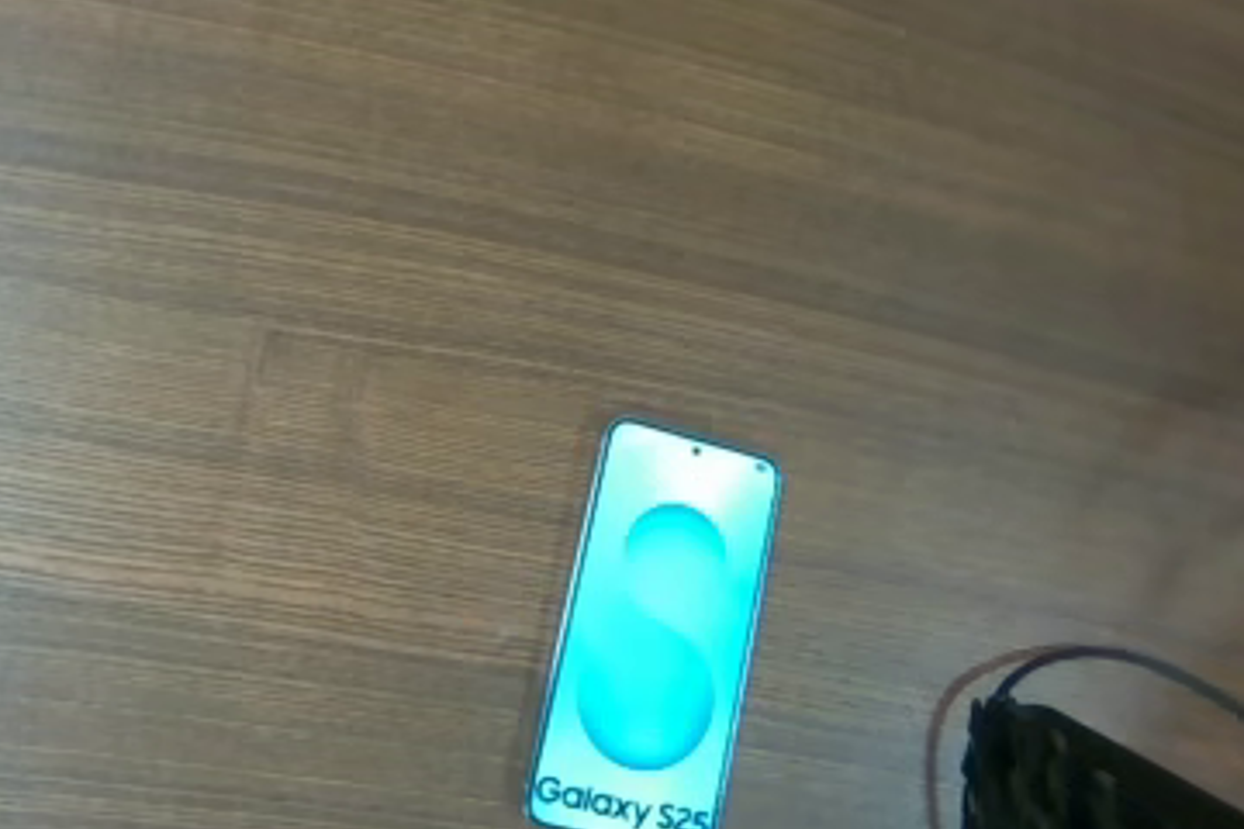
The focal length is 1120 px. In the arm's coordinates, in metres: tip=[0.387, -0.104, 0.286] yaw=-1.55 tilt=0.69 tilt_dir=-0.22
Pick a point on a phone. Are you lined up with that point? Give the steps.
Phone: at (682, 509)
Going straight down, the gripper lands at: (286, 638)
Offset right in the image ≈ 0.142 m
Offset up in the image ≈ 0.048 m
Image right, in the arm's axes = (cos(yaw), sin(yaw)) = (cos(-1.55), sin(-1.55)) = (0.021, -1.000)
Image up, in the arm's axes = (-sin(yaw), cos(yaw)) = (1.000, 0.021)
Move = offset right × image right + offset up × image up = 0.142 × (0.021, -1.000) + 0.048 × (1.000, 0.021) = (0.051, -0.141) m
Target = tip + move = (0.387, -0.104) + (0.051, -0.141) = (0.438, -0.245) m
Distance to move = √(0.051² + (-0.141)²) = 0.150 m
Lined up (within 0.02 m)? 0.150 ≥ 0.02, so no
